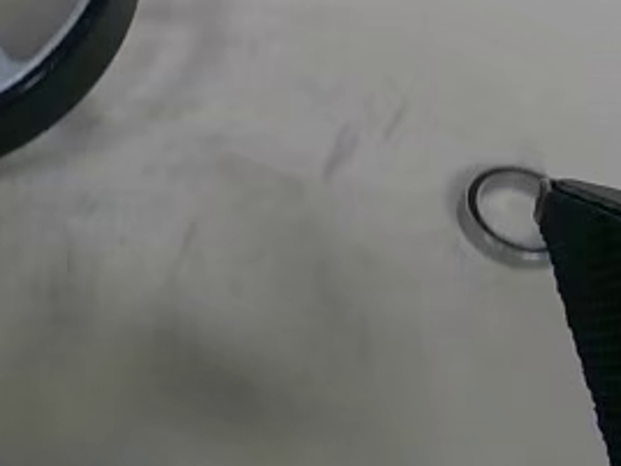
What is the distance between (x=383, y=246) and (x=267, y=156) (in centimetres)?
2.6

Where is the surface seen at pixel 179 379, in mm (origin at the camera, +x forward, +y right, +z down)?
(143, -20, 22)

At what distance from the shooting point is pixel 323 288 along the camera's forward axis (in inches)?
6.16

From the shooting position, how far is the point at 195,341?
0.147 m

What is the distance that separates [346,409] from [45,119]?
0.067m

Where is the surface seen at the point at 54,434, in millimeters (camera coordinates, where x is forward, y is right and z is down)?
(132, -37, 29)

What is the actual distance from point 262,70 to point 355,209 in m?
0.035

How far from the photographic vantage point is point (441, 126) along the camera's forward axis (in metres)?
0.179

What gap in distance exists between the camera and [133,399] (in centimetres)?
13.9

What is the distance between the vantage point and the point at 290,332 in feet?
0.495

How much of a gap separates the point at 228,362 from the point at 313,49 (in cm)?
7.0

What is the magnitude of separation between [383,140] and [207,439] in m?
0.067

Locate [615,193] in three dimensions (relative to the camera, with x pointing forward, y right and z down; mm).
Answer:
(101, 31, -4)

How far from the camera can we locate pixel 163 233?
0.514ft

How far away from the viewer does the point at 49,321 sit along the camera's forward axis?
0.472ft

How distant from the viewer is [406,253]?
0.533 ft

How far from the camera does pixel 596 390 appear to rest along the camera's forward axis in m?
0.099

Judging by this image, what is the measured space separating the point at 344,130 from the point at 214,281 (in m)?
0.041
